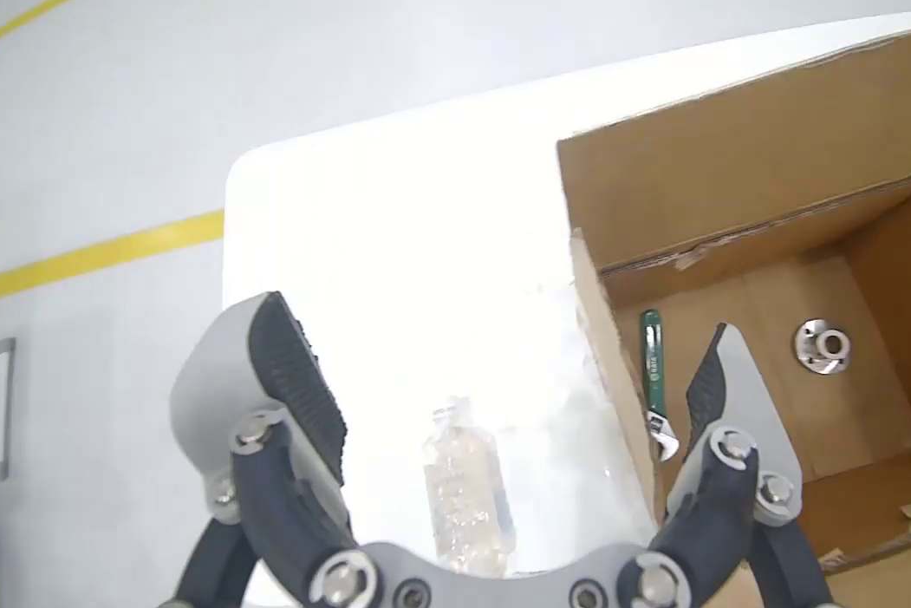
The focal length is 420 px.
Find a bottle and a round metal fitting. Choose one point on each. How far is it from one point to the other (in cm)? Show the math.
Bottle: at (471, 518), depth ~ 41.1 cm
Round metal fitting: at (821, 346), depth ~ 40.3 cm
Gap across the image ~ 39.0 cm
Depth gap = 41.1 - 40.3 = 0.8 cm
Total distance = sqrt(gap across the image**2 + depth gap**2) = sqrt(39.0**2 + 0.8**2) = 39.0 cm
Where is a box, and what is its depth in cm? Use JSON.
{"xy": [771, 203], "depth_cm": 28.6}
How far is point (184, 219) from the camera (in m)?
1.31
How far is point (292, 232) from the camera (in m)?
0.54
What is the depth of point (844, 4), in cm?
114.4
